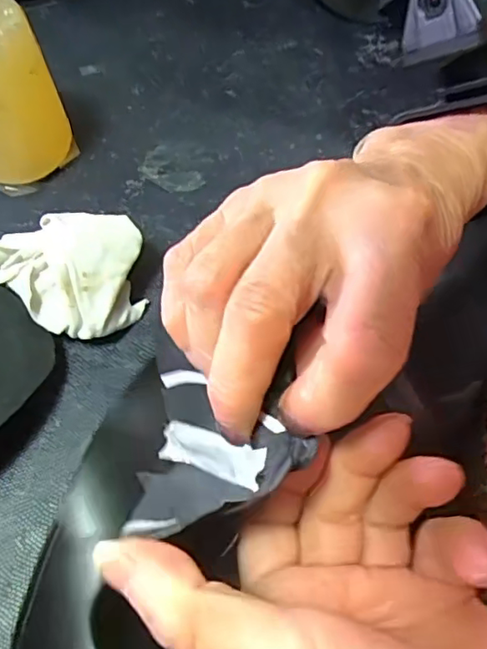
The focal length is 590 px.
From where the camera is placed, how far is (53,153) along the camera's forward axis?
1.109 ft

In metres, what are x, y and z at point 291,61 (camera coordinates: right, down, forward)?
(0.030, -0.175, 0.389)

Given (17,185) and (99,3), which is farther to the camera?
(99,3)

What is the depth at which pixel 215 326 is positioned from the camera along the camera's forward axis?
16.9 centimetres

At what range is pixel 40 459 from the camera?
27.9 centimetres

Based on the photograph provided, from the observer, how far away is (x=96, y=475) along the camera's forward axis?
0.914ft

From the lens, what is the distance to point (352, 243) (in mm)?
159

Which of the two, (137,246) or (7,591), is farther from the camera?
(137,246)

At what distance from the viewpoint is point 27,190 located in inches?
13.41

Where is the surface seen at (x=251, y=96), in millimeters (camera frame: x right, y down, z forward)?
(4, -148, 379)

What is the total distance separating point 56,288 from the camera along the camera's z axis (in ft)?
0.935

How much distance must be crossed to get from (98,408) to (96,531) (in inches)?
2.28

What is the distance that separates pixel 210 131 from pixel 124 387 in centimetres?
17.4

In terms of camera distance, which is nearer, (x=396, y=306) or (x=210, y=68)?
(x=396, y=306)

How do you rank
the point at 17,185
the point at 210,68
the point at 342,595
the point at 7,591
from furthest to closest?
the point at 210,68, the point at 17,185, the point at 7,591, the point at 342,595

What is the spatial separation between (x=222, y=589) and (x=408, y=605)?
0.216 feet

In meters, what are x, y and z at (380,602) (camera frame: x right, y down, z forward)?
(0.039, 0.081, 0.181)

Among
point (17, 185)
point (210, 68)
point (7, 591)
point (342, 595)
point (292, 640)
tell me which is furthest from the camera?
point (210, 68)

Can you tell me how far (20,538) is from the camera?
0.262 meters

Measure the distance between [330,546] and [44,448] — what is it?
157 mm

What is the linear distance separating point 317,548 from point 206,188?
225 mm

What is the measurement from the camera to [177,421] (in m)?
0.229

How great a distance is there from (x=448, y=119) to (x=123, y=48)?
0.831 ft
